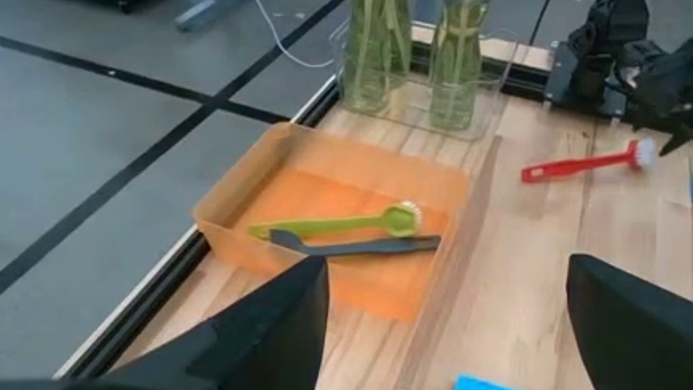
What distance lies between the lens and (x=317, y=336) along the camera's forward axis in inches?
3.86

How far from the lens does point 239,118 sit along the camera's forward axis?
2217mm

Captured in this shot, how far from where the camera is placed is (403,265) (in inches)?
22.52

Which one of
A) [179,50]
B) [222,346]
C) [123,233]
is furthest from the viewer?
[179,50]

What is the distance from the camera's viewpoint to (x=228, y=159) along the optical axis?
2026 mm

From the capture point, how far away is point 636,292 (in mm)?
80

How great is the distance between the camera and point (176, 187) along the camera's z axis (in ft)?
6.301

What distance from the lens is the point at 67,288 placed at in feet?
5.296

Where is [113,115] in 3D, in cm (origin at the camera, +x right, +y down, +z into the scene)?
(-95.2, -32.9, 224.2)

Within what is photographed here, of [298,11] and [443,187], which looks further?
[298,11]

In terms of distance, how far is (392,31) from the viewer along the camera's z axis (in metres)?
0.748

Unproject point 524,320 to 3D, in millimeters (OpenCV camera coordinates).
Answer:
(184, 130, 515)

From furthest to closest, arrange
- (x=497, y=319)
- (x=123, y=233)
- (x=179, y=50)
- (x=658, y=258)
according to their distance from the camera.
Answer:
(x=179, y=50)
(x=123, y=233)
(x=658, y=258)
(x=497, y=319)

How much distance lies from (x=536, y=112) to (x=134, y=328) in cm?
62.4

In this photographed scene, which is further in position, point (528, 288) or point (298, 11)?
point (298, 11)

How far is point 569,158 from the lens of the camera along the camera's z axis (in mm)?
702

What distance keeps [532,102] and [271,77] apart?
182.4 cm

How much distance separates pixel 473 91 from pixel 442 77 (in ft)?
0.170

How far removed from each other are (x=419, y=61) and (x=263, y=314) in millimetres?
851

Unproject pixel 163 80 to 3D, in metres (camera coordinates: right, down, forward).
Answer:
(-0.821, -0.520, 2.437)

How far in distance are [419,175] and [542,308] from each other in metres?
0.206

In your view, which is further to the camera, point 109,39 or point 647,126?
point 109,39

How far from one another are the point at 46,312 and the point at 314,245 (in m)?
1.285
